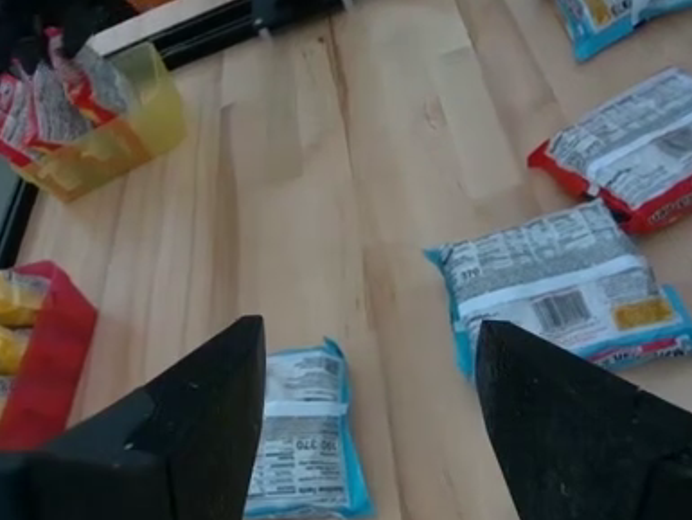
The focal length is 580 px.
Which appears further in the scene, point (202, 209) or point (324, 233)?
point (202, 209)

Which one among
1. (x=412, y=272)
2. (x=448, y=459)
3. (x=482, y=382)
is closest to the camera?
(x=482, y=382)

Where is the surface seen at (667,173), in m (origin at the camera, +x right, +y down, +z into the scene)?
(0.208, -0.056, 0.380)

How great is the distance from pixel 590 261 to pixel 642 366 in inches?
2.72

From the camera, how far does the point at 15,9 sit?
484 millimetres

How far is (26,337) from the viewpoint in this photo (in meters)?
0.448

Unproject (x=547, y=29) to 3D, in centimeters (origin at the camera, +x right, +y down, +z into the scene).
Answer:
(19.2, -22.0, 55.4)

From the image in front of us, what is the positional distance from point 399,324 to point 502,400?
333 mm

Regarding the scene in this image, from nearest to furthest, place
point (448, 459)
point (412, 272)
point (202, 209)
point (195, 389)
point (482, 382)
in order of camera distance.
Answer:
1. point (195, 389)
2. point (482, 382)
3. point (448, 459)
4. point (412, 272)
5. point (202, 209)

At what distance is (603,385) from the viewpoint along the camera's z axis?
0.256 feet

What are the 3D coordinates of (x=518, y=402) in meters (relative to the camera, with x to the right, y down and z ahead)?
(0.026, 0.021, 0.089)

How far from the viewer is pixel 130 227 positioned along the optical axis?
0.591 m

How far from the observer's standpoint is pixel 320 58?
65.1cm

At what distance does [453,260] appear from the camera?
39.8 cm

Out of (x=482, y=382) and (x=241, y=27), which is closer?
(x=482, y=382)

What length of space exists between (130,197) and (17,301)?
0.652ft

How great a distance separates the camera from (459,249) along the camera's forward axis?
40.1cm

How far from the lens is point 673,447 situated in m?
0.062

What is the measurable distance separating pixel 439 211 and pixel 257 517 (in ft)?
0.861

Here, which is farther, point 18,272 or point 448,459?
point 18,272

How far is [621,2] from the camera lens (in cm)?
49.4

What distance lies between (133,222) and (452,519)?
42.4cm
